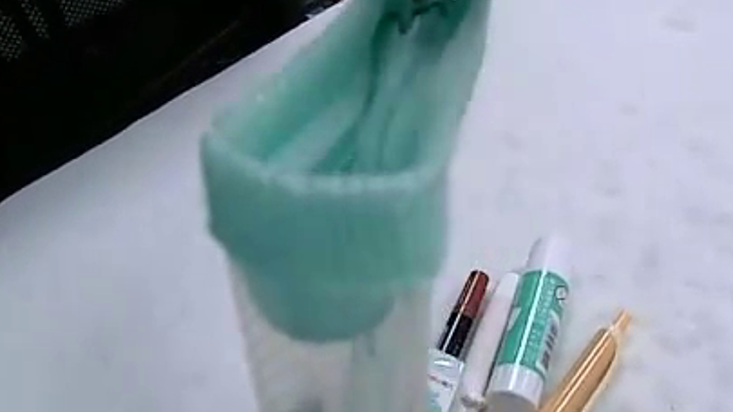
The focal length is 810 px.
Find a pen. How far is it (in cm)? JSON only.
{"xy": [561, 411], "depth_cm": 30.2}
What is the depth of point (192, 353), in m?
0.363
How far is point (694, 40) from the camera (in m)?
0.444
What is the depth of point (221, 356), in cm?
35.9
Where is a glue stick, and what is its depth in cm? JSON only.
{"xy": [542, 291], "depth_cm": 32.8}
